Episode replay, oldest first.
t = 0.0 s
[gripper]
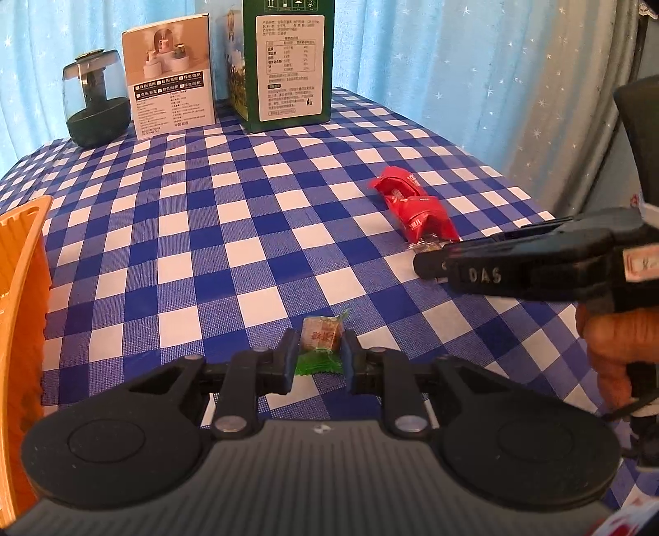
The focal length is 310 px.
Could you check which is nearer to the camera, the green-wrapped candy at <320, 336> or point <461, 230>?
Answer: green-wrapped candy at <320, 336>
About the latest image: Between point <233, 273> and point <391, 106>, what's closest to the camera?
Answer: point <233, 273>
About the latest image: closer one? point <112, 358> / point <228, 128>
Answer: point <112, 358>
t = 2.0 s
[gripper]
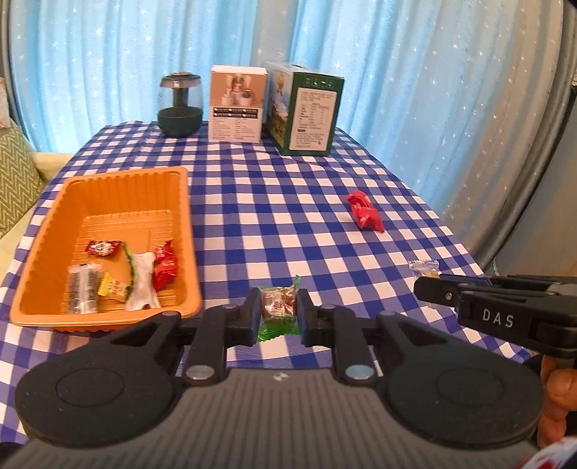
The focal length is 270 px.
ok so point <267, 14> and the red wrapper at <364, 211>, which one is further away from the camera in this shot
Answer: point <267, 14>
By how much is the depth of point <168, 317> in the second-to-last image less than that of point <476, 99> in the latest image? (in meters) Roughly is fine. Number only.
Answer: 0.62
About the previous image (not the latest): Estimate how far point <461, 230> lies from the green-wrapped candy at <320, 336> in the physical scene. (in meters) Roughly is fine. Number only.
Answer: 0.19
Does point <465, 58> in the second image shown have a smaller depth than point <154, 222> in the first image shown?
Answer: no
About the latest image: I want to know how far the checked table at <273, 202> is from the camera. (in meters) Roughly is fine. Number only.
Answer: 0.48
